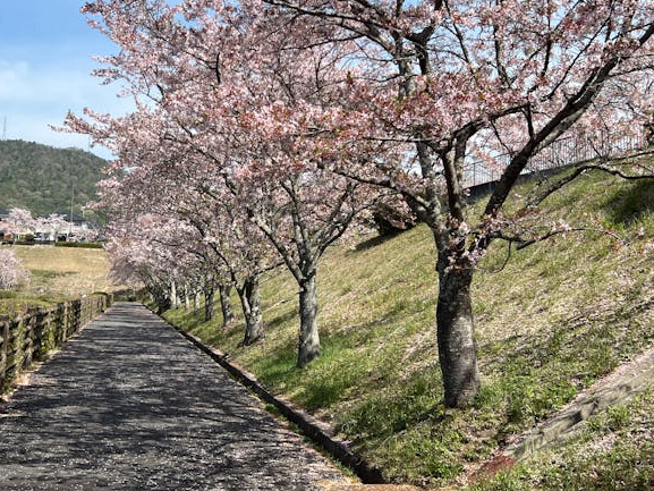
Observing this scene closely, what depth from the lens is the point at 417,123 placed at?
8.22m

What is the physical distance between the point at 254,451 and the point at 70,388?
6.63m

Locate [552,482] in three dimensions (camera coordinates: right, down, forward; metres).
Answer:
(1.84, 1.94, 6.52)

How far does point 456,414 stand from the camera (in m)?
8.93

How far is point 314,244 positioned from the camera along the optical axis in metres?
17.6

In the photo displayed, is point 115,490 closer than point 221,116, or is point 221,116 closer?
point 115,490

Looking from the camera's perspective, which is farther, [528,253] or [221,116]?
[528,253]

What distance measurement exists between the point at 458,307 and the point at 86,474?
4.63 meters

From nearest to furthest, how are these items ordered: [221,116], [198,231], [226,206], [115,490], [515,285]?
[115,490] → [221,116] → [515,285] → [226,206] → [198,231]

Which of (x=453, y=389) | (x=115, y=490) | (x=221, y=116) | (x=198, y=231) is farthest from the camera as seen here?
(x=198, y=231)

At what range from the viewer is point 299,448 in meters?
10.4

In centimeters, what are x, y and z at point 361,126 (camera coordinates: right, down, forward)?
(36, -128, 795)

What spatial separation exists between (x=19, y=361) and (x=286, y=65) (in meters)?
8.95

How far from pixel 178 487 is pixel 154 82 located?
42.9 ft

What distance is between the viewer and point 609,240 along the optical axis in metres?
13.6

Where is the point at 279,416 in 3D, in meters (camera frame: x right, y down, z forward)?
(-0.84, 2.93, 13.09)

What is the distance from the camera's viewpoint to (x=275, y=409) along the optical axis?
13622 millimetres

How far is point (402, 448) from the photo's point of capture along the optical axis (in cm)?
873

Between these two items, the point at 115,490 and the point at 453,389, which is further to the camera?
the point at 453,389

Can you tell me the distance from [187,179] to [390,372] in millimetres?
10272

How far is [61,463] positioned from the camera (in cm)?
871

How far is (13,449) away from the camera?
9305 millimetres

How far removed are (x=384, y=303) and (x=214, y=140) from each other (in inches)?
233
